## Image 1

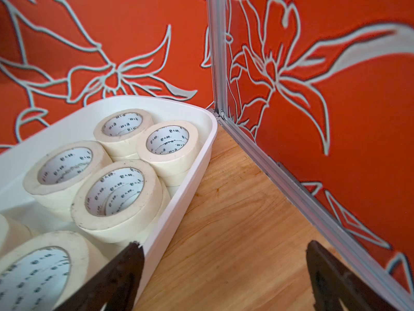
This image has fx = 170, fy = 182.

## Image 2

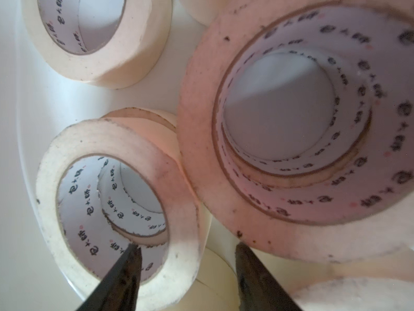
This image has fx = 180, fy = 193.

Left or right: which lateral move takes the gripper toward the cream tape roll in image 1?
Left.
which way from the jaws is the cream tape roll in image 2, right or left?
Left.
